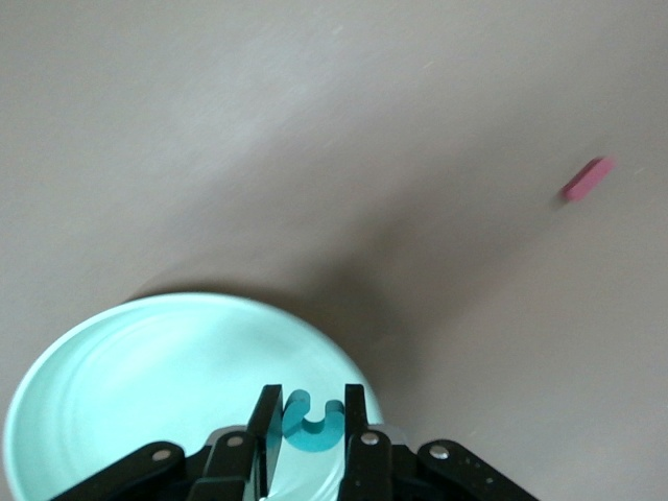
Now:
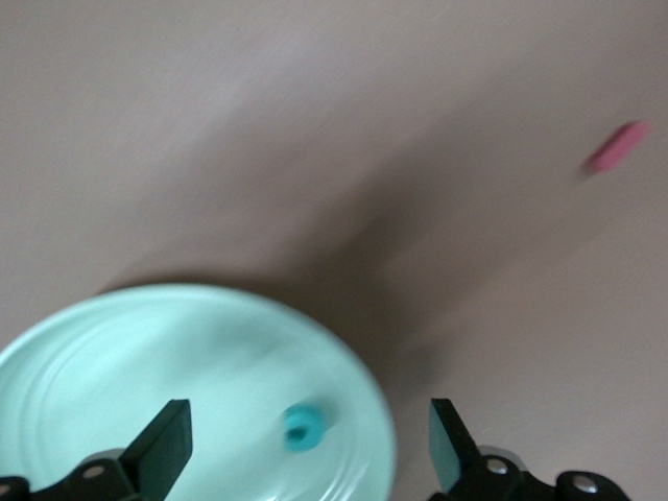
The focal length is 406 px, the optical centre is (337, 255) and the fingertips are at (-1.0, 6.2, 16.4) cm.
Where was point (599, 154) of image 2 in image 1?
[571, 186]
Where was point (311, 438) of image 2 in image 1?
[327, 440]
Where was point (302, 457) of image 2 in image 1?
[317, 457]
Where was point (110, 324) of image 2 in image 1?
[138, 325]
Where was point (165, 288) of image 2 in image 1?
[188, 296]
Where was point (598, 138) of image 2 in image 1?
[570, 171]
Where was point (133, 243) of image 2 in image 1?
[160, 257]
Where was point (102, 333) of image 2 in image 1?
[132, 333]
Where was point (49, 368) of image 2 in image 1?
[86, 362]
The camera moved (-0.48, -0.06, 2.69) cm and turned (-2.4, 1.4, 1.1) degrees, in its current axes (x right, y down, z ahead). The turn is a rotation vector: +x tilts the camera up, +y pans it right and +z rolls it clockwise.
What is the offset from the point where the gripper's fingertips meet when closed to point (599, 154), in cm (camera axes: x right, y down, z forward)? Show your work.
In image 1: (571, 186)
Lens distortion: small
Corrected for the turn = (571, 186) rotated by (2.4, -1.4, -1.1) degrees = (558, 165)
Parallax in x = 558 - 599 = -41 px
Pixels from centre = 558 - 337 = 221 px
Depth = (focal length * move right - pixels from centre * move ahead) / parallax = (406 * (-0.48) - 221 * 2.69) / (-41) = (-194.88 - 594.49) / (-41) = -789.37 / (-41) = 19.3 cm
Right of the camera: about 12.7 cm
Down from the camera: about -4.8 cm
Offset = (right, down, depth) - fingertips = (12.7, -4.8, 19.3) - (-1.0, 6.2, 16.4) = (13.7, -11.0, 2.9) cm
Between the fingers? no
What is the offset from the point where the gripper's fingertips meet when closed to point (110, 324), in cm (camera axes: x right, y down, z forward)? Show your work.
In image 1: (138, 325)
Lens distortion: small, but the parallax is too slight for a reliable depth
Depth by eye: about 17.6 cm
Right of the camera: about -10.0 cm
Down from the camera: about 3.0 cm
Offset = (right, down, depth) - fingertips = (-10.0, 3.0, 17.6) - (-1.0, 6.2, 16.4) = (-9.0, -3.2, 1.2) cm
Between the fingers? no
